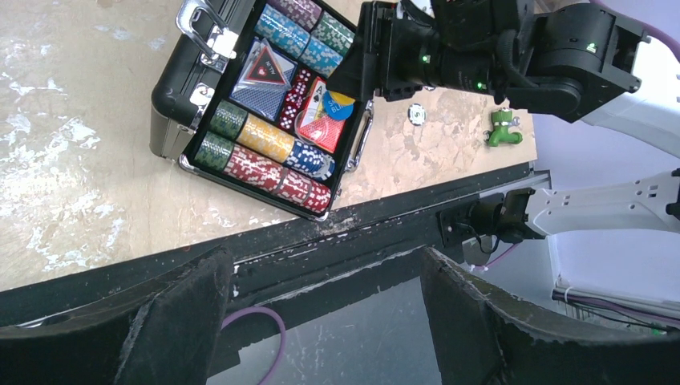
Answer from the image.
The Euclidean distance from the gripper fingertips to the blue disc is 38.4 cm.
